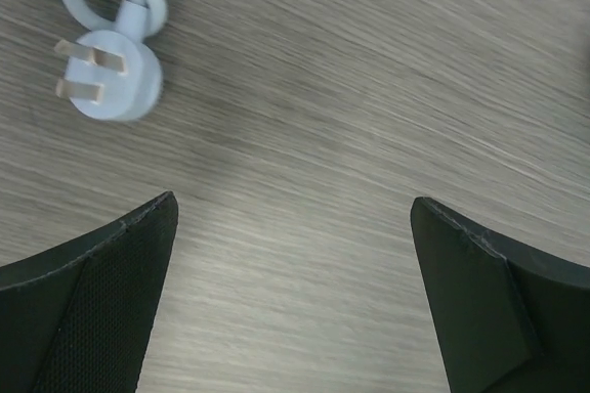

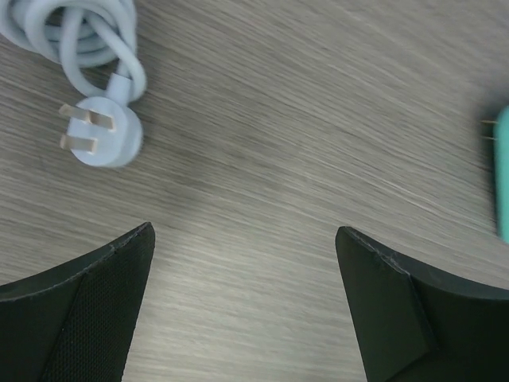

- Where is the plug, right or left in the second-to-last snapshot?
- Left
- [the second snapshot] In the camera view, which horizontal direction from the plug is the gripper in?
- Right
